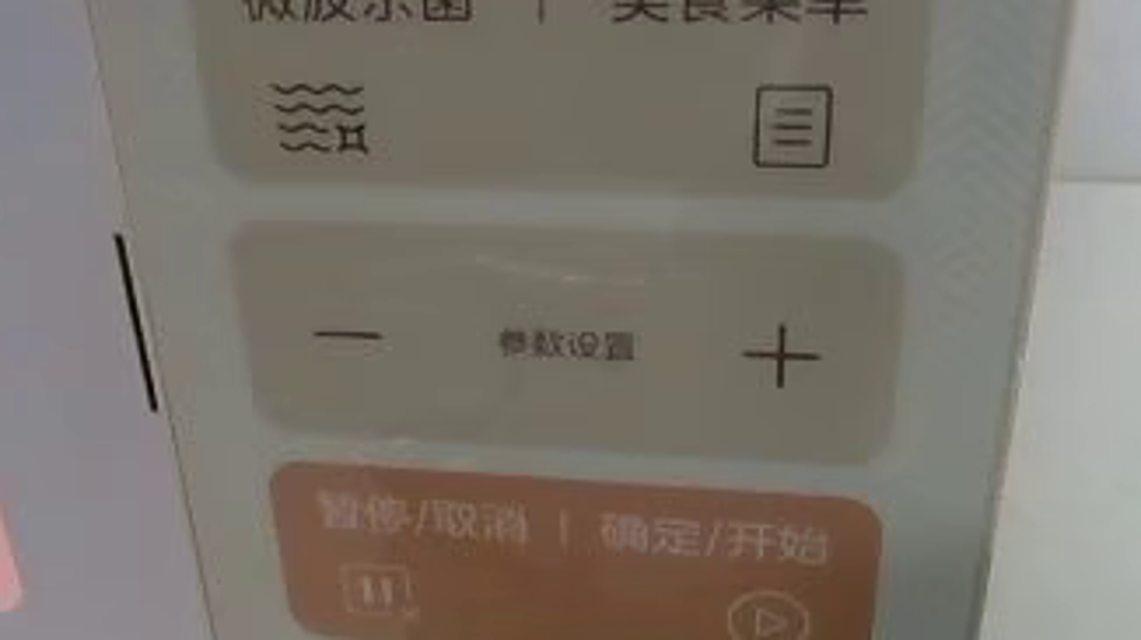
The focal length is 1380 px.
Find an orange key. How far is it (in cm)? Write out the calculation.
Pixel: (572, 578)
Edges: (280, 553), (877, 592)
Span in pixels = sqrt((877 - 280)**2 + (592 - 553)**2) = 598 px
Physical span ~ 5.9 cm
Depth = focal length * physical span / span in pixels = 1380 * 5.9 / 598 = 13.6 cm
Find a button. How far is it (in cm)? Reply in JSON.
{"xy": [407, 585], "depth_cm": 14.1}
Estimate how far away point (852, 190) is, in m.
0.111
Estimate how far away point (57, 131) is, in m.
0.123
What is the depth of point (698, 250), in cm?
11.6
